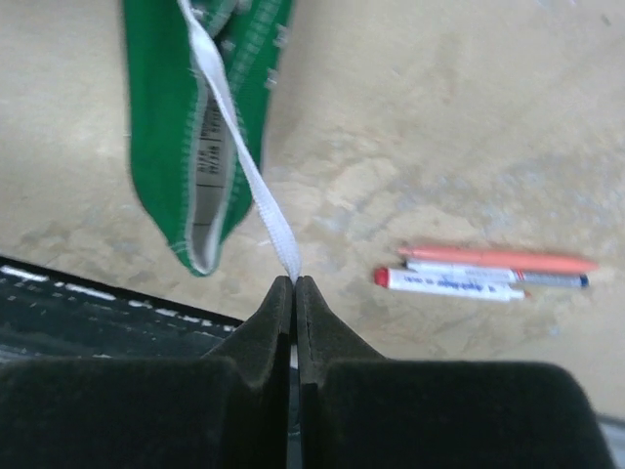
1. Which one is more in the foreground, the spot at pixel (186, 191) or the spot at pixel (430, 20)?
spot at pixel (186, 191)
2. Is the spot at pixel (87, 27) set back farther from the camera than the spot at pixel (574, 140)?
No
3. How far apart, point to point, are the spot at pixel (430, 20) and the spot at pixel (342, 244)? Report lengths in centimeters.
13
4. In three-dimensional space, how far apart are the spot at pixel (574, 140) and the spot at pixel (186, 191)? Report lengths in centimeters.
23
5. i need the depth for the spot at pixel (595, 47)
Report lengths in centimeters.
23
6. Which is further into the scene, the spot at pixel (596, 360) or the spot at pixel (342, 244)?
spot at pixel (596, 360)
